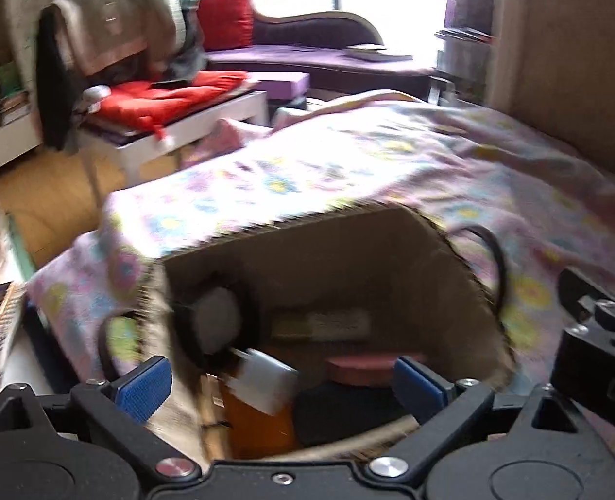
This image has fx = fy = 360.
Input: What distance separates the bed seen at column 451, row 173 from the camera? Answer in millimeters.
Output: 527mm
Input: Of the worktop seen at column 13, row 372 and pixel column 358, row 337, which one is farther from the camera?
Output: The worktop seen at column 13, row 372
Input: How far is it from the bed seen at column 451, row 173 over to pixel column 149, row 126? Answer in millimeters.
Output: 584mm
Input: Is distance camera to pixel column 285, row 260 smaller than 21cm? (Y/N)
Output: N
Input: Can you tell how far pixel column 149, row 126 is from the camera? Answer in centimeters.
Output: 67.6cm
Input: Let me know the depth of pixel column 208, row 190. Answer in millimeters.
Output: 529mm
